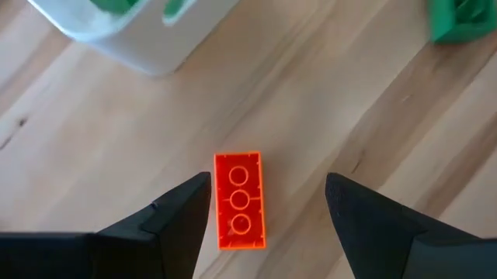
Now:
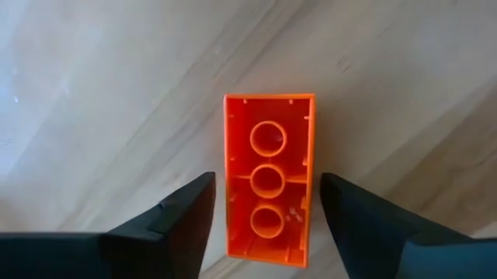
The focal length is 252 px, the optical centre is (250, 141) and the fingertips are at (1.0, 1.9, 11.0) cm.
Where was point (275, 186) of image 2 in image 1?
[244, 202]
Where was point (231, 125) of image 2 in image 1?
[218, 169]
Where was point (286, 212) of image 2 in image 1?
[251, 217]
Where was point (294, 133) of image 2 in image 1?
[252, 172]
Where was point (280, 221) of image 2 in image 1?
[248, 222]
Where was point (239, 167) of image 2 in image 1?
[223, 194]
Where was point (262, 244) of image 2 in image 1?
[239, 239]
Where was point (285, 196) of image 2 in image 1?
[250, 208]
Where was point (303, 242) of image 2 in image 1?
[262, 233]
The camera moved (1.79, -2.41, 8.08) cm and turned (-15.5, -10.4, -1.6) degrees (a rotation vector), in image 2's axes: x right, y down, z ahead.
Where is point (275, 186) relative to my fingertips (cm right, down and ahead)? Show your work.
Same point in image 1: (244, 202)
Lens distortion: small
With the camera's turn undone = (244, 202) rotated by (15.5, 10.4, 1.6) degrees = (289, 133)
Disparity in y = 133 − 186 = -53 px
Pixels from centre = 133 − 141 = -8 px
Depth = (focal length × move down − pixels from centre × move ahead) / disparity = (252 × (-2.41) − (-8) × 8.08) / (-53) = (-607.32 − (-64.64)) / (-53) = -542.68 / (-53) = 10.2 cm
Right of the camera = (x − centre x) × depth / focal length = (275 − 250) × 10.2 / 252 = 1.0 cm
Down from the camera = (y − centre y) × depth / focal length = (186 − 141) × 10.2 / 252 = 1.8 cm
Offset = (right, down, depth) − fingertips = (1.0, 1.8, 10.2) − (1.0, 1.9, 11.0) = (0.0, -0.1, -0.8) cm
If I closed now, would that point be between the fingertips? yes
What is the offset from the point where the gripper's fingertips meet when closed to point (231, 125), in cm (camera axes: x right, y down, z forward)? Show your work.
Same point in image 1: (218, 169)
Lens distortion: small
With the camera's turn undone = (218, 169) rotated by (15.5, 10.4, 1.6) degrees = (264, 100)
Disparity in x = 264 − 231 = 33 px
Pixels from centre = 264 − 250 = 14 px
Depth = (focal length × move right − pixels from centre × move ahead) / disparity = (252 × 1.79 − 14 × 8.08) / 33 = (451.08 − 113.12) / 33 = 337.96 / 33 = 10.2 cm
Right of the camera = (x − centre x) × depth / focal length = (231 − 250) × 10.2 / 252 = -0.8 cm
Down from the camera = (y − centre y) × depth / focal length = (125 − 141) × 10.2 / 252 = -0.6 cm
Offset = (right, down, depth) − fingertips = (-0.8, -0.6, 10.2) − (1.0, 1.9, 11.0) = (-1.8, -2.5, -0.8) cm
If I closed now, would that point be between the fingertips? no
